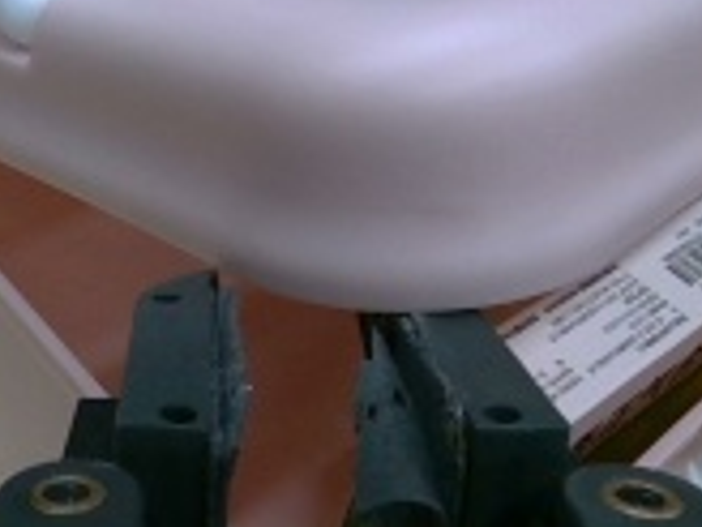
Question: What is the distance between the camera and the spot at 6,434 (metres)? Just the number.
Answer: 0.203

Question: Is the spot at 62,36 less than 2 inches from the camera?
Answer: no

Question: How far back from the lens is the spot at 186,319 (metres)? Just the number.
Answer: 0.094

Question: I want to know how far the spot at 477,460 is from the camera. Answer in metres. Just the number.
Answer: 0.077

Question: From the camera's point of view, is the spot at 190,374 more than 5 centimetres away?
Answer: yes

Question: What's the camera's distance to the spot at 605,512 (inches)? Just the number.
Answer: 2.8

